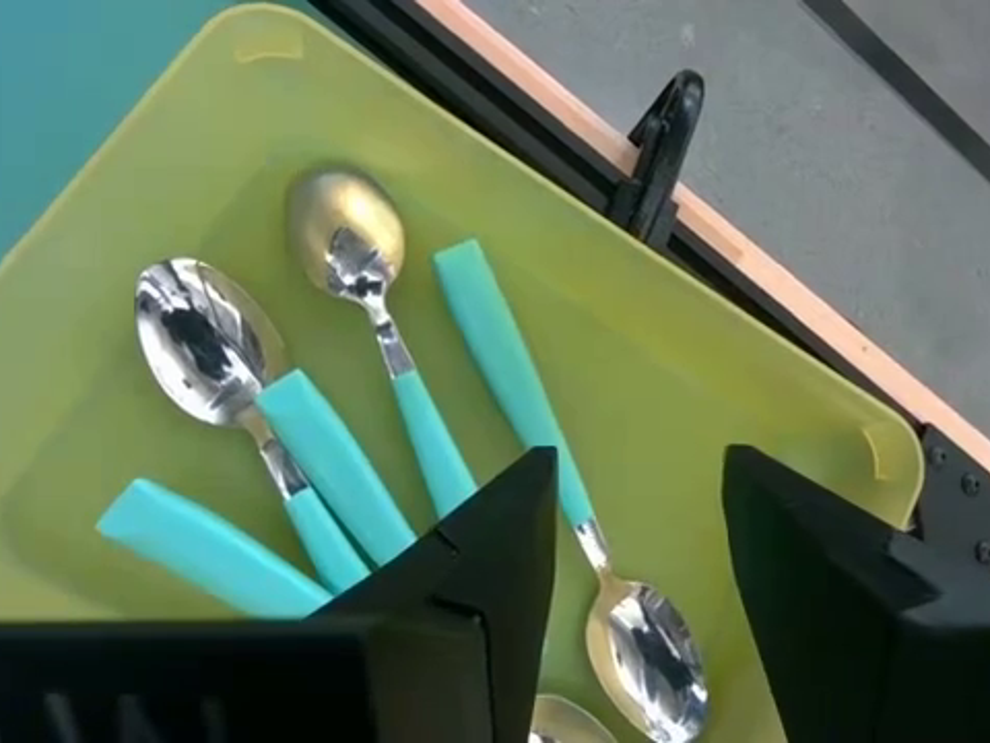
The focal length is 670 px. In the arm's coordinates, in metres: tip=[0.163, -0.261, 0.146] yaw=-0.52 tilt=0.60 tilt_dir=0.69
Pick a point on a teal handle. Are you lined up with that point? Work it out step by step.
Teal handle: pixel (153, 519)
Going straight down, the gripper lands at: (530, 498)
Gap right in the picture ≈ -0.115 m
Gap up in the picture ≈ -0.007 m
Picture right, in the arm's axes = (cos(yaw), sin(yaw)) = (cos(-0.52), sin(-0.52)) = (0.868, -0.497)
Picture up, in the arm's axes = (-sin(yaw), cos(yaw)) = (0.497, 0.868)
Move = gap right × picture right + gap up × picture up = -0.115 × (0.868, -0.497) + (-0.007) × (0.497, 0.868) = (-0.103, 0.051) m
New position = tip + move = (0.163, -0.261) + (-0.103, 0.051) = (0.060, -0.210) m
Distance to move = √((-0.103)² + 0.051²) = 0.115 m
Lined up (within 0.02 m)? 0.115 ≥ 0.02, so no
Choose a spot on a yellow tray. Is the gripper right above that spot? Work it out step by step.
Yellow tray: pixel (675, 380)
Going straight down, the gripper lands at: (530, 498)
Gap right in the picture ≈ 0.054 m
Gap up in the picture ≈ 0.045 m
Picture right, in the arm's axes = (cos(yaw), sin(yaw)) = (cos(-0.52), sin(-0.52)) = (0.868, -0.497)
Picture up, in the arm's axes = (-sin(yaw), cos(yaw)) = (0.497, 0.868)
Move = gap right × picture right + gap up × picture up = 0.054 × (0.868, -0.497) + 0.045 × (0.497, 0.868) = (0.069, 0.012) m
New position = tip + move = (0.163, -0.261) + (0.069, 0.012) = (0.232, -0.249) m
Distance to move = √(0.069² + 0.012²) = 0.070 m
Lined up (within 0.02 m)? 0.070 ≥ 0.02, so no
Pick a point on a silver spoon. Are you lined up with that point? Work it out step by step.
Silver spoon: pixel (213, 347)
Going straight down, the gripper lands at: (530, 498)
Gap right in the picture ≈ -0.103 m
Gap up in the picture ≈ 0.045 m
Picture right, in the arm's axes = (cos(yaw), sin(yaw)) = (cos(-0.52), sin(-0.52)) = (0.868, -0.497)
Picture up, in the arm's axes = (-sin(yaw), cos(yaw)) = (0.497, 0.868)
Move = gap right × picture right + gap up × picture up = -0.103 × (0.868, -0.497) + 0.045 × (0.497, 0.868) = (-0.067, 0.090) m
New position = tip + move = (0.163, -0.261) + (-0.067, 0.090) = (0.096, -0.171) m
Distance to move = √((-0.067)² + 0.090²) = 0.112 m
Lined up (within 0.02 m)? 0.112 ≥ 0.02, so no
